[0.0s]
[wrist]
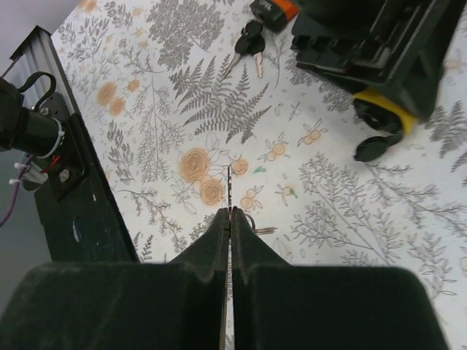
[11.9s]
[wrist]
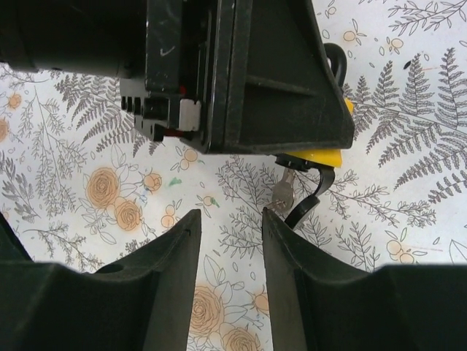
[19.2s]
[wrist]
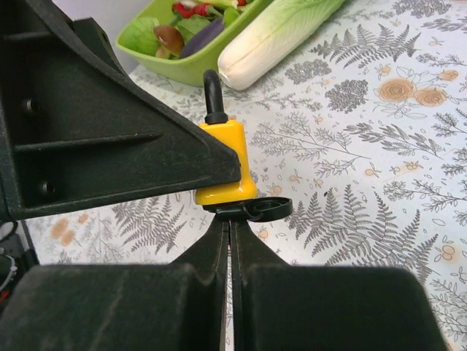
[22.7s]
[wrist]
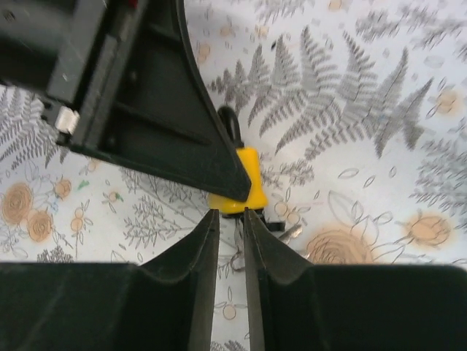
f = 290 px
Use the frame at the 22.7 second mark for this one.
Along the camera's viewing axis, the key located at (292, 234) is nineteen centimetres out.
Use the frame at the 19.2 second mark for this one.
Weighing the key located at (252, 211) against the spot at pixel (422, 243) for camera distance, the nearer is the key located at (252, 211).
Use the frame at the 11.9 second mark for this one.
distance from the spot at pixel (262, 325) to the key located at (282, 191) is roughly ten centimetres
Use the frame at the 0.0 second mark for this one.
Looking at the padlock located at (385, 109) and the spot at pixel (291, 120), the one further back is the spot at pixel (291, 120).
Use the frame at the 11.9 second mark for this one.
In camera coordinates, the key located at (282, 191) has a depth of twenty-two centimetres.
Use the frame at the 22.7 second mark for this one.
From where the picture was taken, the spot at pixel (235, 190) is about fifteen centimetres away.
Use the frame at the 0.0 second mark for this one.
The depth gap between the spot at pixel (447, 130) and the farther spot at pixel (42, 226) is twenty centimetres.
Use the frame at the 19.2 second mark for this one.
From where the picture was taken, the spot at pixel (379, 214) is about twenty-nine centimetres away.
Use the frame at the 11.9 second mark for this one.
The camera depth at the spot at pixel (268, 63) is ten centimetres.
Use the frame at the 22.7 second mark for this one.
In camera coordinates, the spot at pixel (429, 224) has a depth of seventeen centimetres.
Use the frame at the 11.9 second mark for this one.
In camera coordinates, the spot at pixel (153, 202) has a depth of twenty-six centimetres.
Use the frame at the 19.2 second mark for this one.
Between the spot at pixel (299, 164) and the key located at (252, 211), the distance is twenty-six centimetres.
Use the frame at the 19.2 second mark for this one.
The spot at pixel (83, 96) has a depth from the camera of eleven centimetres.
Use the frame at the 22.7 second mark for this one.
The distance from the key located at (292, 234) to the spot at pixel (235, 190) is six centimetres.
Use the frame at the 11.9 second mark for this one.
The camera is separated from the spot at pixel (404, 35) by twenty centimetres.
